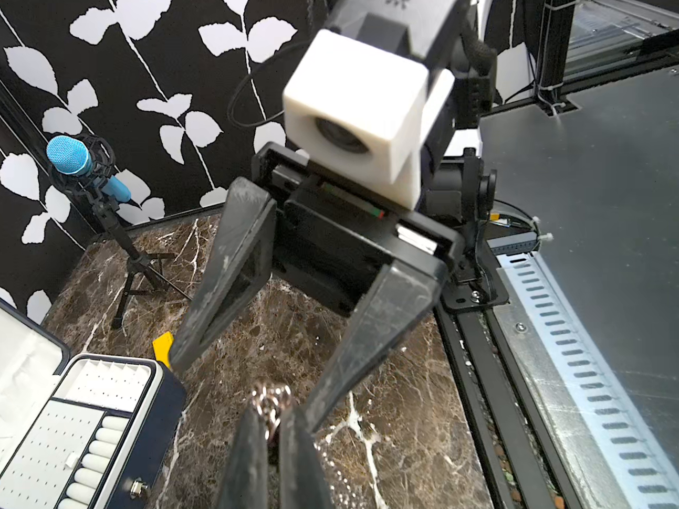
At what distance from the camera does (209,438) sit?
0.42 metres

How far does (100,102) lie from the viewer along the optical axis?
2.082 feet

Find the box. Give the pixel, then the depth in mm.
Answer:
[168, 410], 426 mm

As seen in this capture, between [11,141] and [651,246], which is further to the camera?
[11,141]

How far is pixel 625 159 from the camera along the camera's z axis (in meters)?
0.59

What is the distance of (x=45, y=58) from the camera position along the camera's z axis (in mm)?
566

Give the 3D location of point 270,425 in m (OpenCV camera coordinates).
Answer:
(-0.017, 0.038, 0.087)

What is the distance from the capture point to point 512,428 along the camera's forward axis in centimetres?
38.9

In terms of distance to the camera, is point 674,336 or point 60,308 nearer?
point 674,336

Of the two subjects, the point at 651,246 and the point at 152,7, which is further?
the point at 152,7

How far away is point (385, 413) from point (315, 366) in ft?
0.32

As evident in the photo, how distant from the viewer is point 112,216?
1.531 feet

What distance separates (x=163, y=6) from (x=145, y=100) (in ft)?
0.58

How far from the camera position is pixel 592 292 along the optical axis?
1.520ft

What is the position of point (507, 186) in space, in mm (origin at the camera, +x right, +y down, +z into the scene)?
(251, -103, 600)

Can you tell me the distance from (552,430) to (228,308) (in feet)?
1.15

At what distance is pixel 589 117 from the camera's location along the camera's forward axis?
663 mm

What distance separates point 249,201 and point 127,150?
2.424ft
